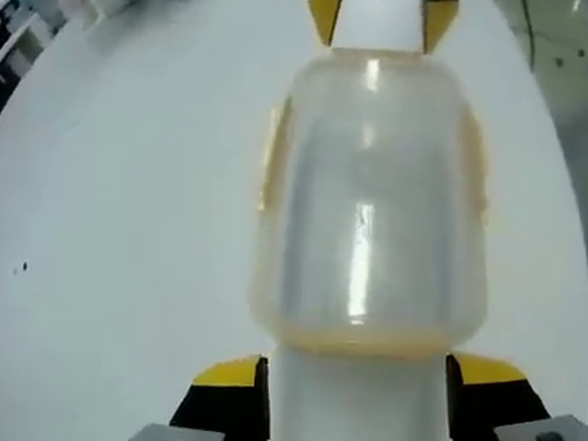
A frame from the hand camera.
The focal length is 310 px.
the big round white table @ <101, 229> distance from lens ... 26 centimeters
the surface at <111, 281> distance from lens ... 24 centimeters
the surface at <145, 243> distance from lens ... 24 centimeters
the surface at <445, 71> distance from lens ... 25 centimeters
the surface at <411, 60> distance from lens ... 27 centimeters
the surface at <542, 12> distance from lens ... 132 centimeters
